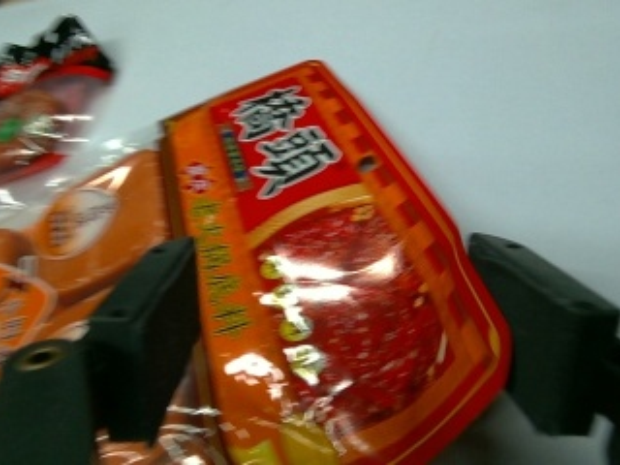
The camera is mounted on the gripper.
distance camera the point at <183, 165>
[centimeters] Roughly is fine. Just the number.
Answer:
18
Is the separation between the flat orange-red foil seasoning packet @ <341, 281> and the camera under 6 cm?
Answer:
no
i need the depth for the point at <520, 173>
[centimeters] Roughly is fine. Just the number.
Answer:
14
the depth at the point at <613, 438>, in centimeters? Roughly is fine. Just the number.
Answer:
7
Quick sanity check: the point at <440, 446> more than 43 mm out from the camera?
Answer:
yes
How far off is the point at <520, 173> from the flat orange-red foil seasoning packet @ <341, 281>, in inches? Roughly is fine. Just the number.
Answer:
3
